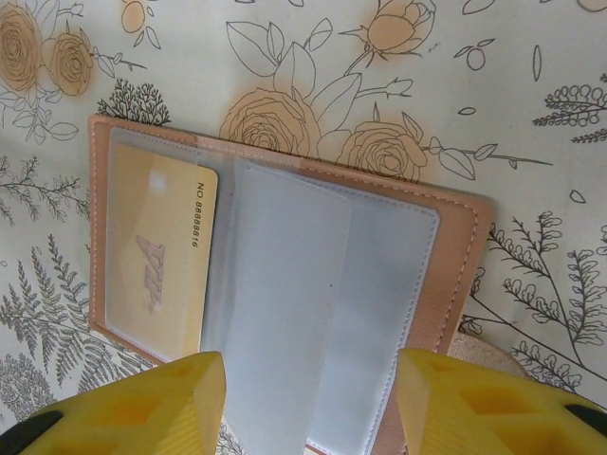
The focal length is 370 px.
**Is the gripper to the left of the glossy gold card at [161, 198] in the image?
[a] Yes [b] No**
b

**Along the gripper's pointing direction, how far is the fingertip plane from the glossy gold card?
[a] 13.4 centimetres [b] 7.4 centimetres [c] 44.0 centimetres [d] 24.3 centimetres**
b

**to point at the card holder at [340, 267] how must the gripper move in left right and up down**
1.0 centimetres right, 1.0 centimetres up

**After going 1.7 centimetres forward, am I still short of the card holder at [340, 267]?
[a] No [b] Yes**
b

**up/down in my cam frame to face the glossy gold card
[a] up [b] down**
a

